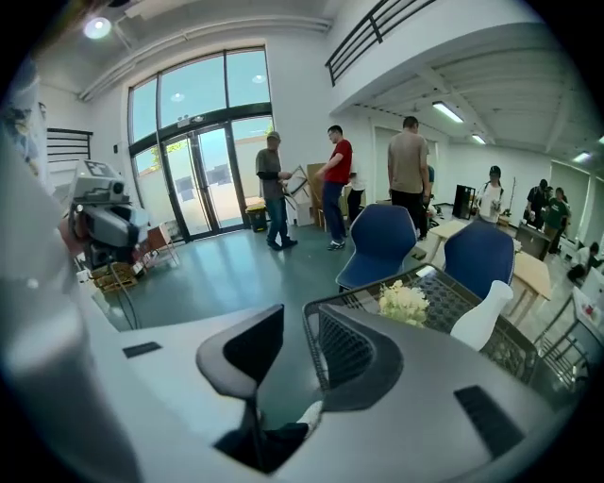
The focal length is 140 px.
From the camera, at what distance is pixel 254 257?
7.527ft

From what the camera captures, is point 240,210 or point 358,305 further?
point 240,210

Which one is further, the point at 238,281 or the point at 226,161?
the point at 226,161

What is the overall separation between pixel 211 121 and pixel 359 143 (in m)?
3.334

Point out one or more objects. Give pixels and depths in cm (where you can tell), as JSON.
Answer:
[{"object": "vase", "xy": [479, 319]}, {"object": "flowers", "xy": [404, 302], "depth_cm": 30.6}]

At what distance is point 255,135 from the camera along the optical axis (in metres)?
2.660

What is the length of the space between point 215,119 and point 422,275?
3.909 meters

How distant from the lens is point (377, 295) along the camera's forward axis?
454 mm

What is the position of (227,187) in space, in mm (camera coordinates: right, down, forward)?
(-1634, -1156, 2918)

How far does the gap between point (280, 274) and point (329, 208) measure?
1.146 m

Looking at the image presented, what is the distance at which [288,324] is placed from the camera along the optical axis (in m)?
1.253

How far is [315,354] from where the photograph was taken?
0.307 metres

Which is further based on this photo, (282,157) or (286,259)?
(282,157)

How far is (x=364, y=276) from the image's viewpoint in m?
0.873

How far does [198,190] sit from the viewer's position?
8.907 feet

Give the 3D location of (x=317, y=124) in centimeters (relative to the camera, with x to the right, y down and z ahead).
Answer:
(36.3, -242.3, 253.3)

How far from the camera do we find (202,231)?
3.069 meters

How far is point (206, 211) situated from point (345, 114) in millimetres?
3905
